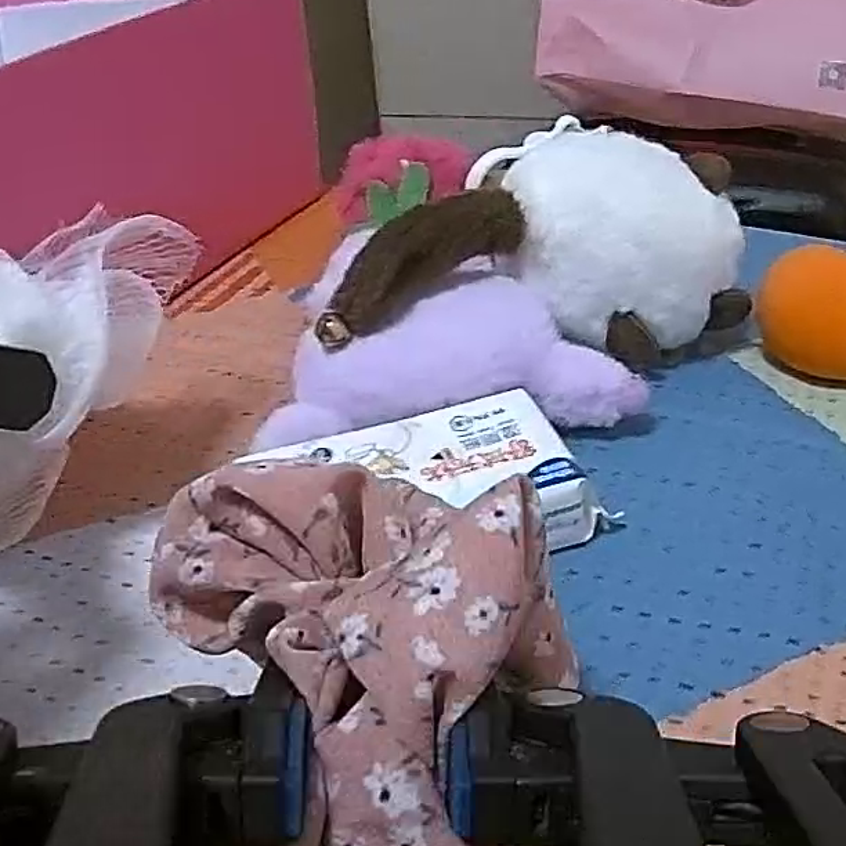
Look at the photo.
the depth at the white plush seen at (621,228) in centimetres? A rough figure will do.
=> 29 cm
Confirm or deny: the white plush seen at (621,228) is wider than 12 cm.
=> no
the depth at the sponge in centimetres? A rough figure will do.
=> 29 cm
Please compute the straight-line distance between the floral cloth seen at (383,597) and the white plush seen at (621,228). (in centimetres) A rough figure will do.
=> 20 cm
